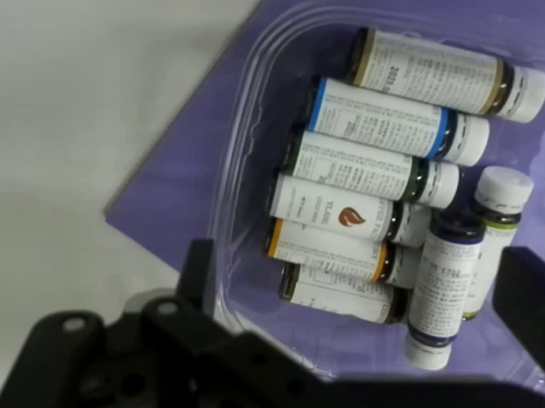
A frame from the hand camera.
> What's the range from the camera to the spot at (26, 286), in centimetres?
Roughly 32.1 centimetres.
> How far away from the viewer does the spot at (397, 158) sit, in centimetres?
Roughly 22.8 centimetres.
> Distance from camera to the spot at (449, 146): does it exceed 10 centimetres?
Yes.
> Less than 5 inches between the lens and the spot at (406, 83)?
No.
